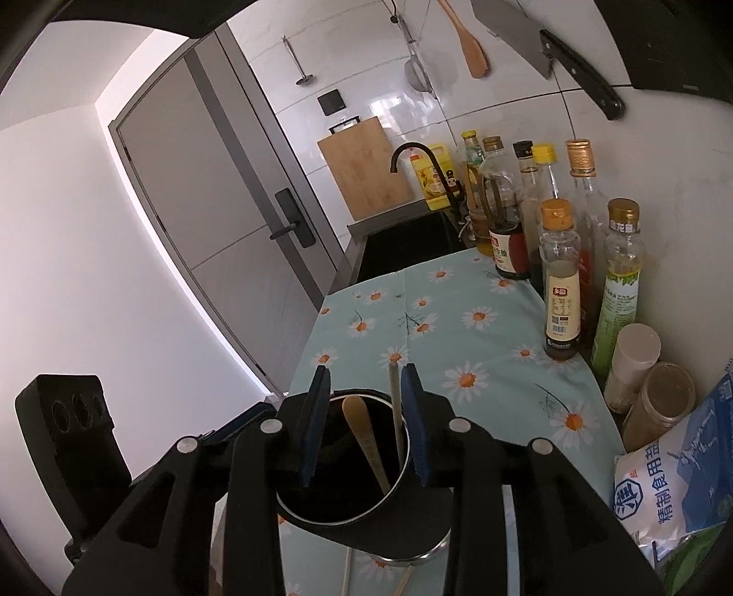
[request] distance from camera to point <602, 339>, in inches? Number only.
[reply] 9.0
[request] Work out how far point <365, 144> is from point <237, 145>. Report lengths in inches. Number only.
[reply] 22.2
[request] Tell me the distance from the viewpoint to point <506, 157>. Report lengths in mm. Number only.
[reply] 377
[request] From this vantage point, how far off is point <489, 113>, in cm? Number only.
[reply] 45.5
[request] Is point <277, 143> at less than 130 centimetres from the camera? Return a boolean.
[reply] true
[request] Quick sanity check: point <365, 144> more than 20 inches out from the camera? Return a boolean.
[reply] true
